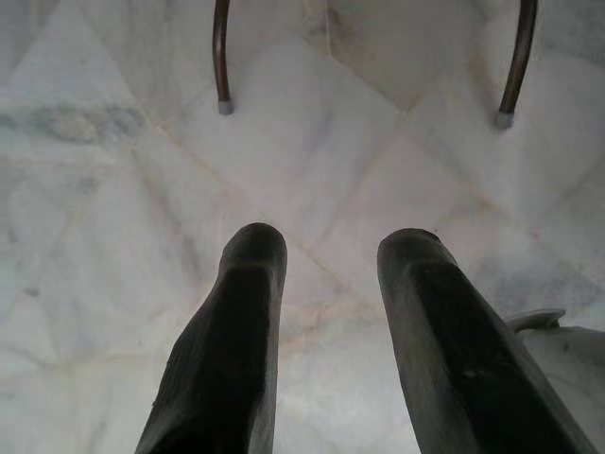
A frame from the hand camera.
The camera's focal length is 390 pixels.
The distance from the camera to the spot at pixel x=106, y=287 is seven hundred thirty millimetres.
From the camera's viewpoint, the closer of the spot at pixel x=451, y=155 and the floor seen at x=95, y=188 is the spot at pixel x=451, y=155.
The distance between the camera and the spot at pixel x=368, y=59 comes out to six hundred forty millimetres.
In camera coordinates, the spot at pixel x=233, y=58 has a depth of six hundred eighty-five millimetres.
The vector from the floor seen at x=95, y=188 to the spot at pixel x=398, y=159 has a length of five hundred sixty-four millimetres.
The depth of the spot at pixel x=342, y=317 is six hundred thirty-five millimetres.
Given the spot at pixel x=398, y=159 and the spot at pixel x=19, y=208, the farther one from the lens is the spot at pixel x=19, y=208.
